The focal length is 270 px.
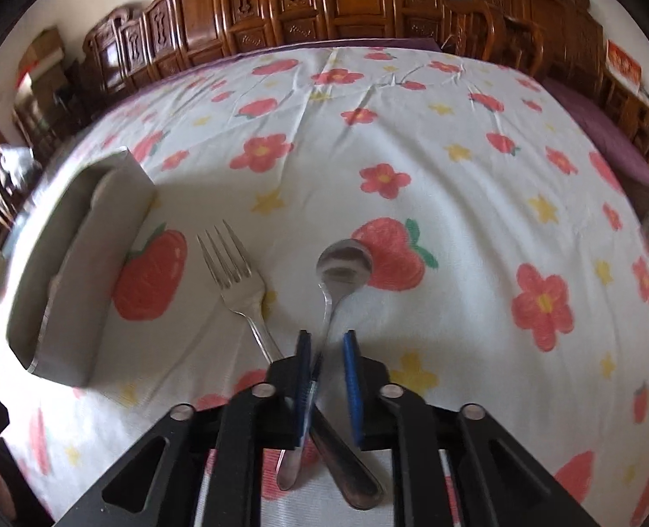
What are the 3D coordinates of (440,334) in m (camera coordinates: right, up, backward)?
(0.059, -0.036, -0.123)

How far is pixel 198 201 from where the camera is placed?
19.5cm

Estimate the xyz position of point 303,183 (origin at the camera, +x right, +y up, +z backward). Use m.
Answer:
(-0.015, 0.058, -0.187)

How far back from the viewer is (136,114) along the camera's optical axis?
384mm

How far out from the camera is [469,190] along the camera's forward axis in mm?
167

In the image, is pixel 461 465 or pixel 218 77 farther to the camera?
pixel 218 77

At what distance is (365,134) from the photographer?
0.209 m

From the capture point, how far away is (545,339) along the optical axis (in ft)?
0.358

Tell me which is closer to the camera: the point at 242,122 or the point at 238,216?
the point at 238,216

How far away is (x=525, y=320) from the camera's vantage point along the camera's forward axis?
117 mm

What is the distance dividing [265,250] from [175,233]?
83mm

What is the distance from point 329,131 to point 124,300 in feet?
0.721

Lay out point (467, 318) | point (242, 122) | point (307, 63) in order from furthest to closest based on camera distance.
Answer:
1. point (307, 63)
2. point (242, 122)
3. point (467, 318)

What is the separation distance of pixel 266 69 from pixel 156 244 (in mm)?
348

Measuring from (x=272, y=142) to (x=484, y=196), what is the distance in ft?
0.595

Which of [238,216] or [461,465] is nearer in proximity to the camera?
[461,465]

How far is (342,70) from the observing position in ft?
0.984

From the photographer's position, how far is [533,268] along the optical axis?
0.432 feet

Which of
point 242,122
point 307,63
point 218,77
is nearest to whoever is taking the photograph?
point 242,122

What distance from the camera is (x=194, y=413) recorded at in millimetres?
63

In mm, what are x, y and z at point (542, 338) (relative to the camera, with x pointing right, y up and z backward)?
(125, -41, -110)

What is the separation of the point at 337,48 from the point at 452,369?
0.517 m

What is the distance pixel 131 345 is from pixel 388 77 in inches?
15.34
